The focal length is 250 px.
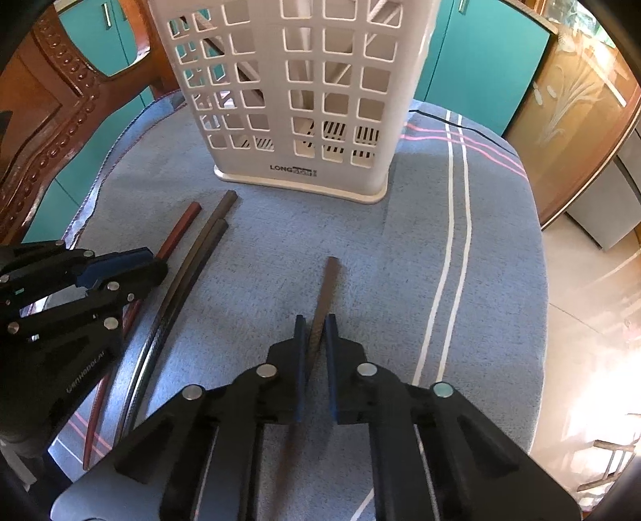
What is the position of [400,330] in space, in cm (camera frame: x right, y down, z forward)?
(4.5, 3.8, 12.4)

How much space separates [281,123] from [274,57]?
42mm

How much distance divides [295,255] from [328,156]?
0.204 ft

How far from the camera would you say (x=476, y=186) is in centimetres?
15.7

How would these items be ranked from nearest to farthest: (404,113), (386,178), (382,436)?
(382,436)
(404,113)
(386,178)

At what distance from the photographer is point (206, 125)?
0.131 m

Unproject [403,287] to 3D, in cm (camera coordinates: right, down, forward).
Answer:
(4.9, 1.5, 13.4)

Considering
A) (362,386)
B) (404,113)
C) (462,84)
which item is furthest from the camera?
(462,84)

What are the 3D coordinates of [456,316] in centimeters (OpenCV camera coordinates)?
(8.0, 3.2, 12.4)

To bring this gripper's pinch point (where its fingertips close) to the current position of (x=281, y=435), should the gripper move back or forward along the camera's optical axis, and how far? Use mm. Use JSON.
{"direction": "back", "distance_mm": 29}

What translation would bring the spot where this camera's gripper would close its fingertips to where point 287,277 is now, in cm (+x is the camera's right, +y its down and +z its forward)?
(-1.8, -2.7, 0.9)

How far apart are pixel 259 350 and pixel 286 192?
10.5 centimetres

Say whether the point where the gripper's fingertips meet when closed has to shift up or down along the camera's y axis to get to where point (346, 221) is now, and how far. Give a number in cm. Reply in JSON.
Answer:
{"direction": "up", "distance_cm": 6.1}

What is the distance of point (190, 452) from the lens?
0.150 feet

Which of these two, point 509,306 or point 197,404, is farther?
point 509,306

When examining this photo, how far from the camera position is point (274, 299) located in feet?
0.436

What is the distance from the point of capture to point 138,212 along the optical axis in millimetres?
154

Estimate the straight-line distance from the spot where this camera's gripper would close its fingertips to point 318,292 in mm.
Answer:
20

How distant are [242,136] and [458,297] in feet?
0.548

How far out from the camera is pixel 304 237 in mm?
150

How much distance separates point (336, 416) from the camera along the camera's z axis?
67mm

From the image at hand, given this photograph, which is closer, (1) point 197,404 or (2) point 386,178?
(1) point 197,404

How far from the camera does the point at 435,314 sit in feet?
0.414

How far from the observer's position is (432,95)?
84.5cm

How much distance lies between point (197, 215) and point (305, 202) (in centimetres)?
7.7

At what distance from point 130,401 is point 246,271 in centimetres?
11.6

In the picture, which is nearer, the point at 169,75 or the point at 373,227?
the point at 373,227
